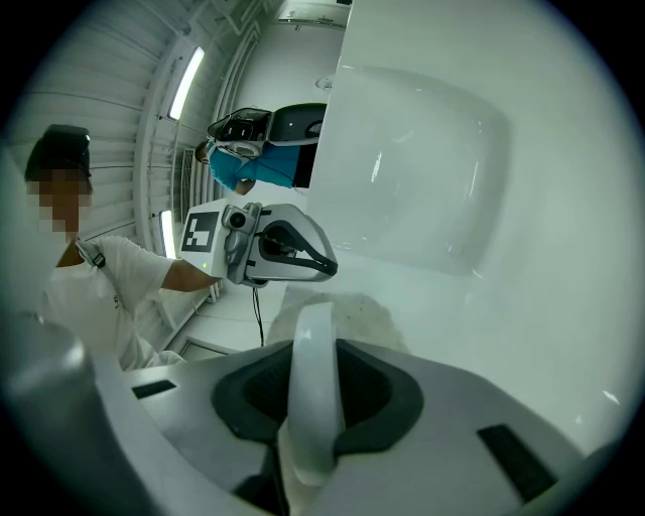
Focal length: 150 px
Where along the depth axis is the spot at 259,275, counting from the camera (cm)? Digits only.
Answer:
16.8
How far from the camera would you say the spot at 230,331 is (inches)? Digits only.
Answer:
100.0
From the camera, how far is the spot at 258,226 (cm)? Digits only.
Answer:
18.0
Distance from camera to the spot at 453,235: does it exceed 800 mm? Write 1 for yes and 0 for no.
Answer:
0
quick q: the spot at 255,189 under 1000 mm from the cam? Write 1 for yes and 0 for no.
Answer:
0
